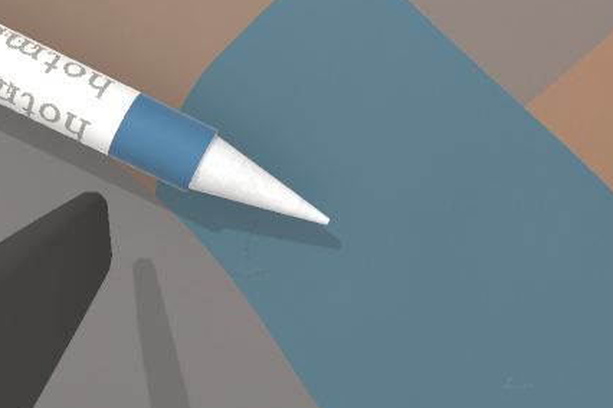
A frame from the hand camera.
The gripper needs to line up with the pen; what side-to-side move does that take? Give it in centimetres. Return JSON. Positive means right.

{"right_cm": -6.0}

